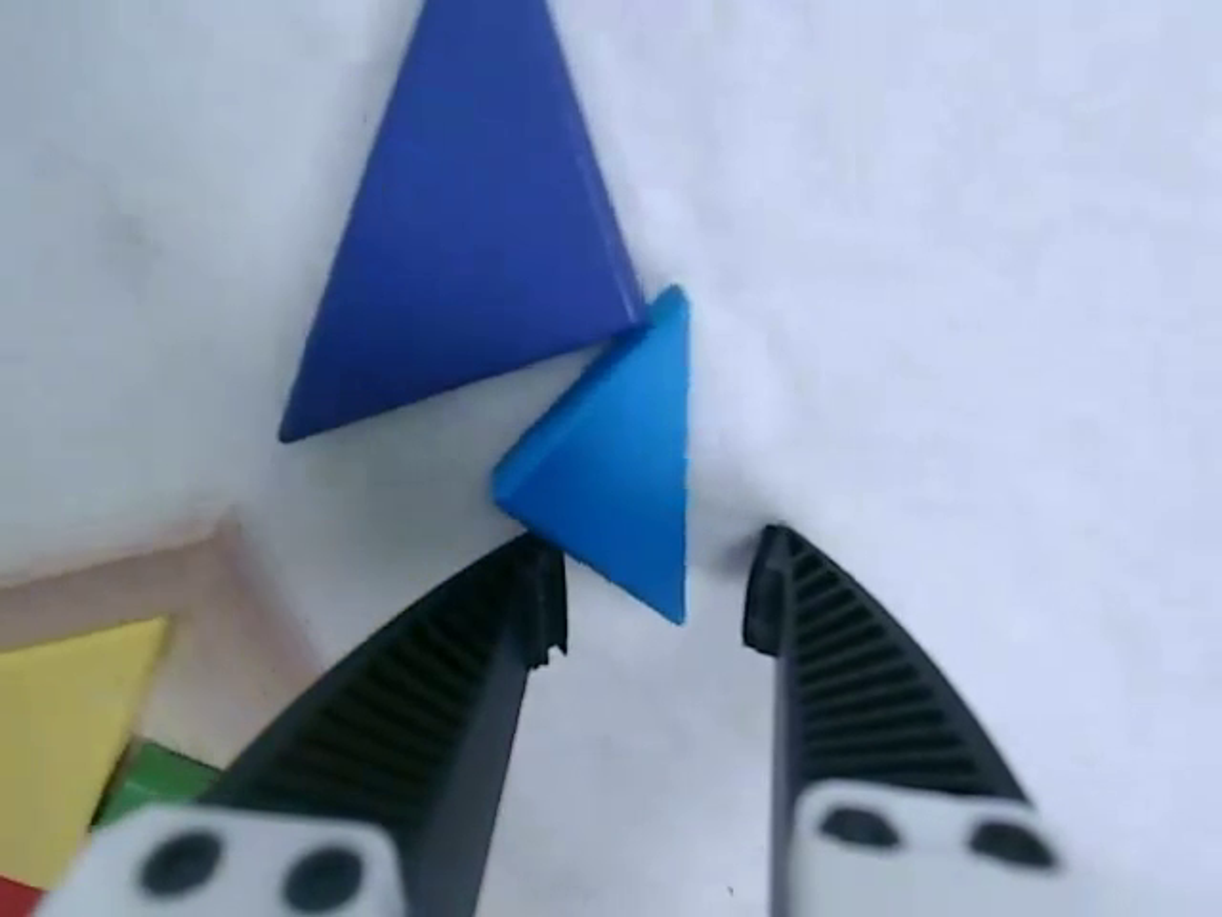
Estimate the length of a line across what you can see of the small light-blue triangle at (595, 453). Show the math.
Physical size ~ 2.5 cm
Endpoints: (505, 452), (688, 455)
Size in the image = sqrt((688 - 505)**2 + (455 - 452)**2) = 183 px
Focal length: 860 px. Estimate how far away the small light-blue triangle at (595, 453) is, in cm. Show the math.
Distance from the camera = focal length * physical size / size in the image = 860 * 2.5 / 183 = 11.7 cm
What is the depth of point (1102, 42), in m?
0.094
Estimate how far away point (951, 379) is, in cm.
11.0
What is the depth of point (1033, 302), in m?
0.106
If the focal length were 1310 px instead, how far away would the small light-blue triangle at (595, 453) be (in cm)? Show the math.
Distance from the camera = focal length * physical size / size in the image = 1310 * 2.5 / 183 = 17.9 cm
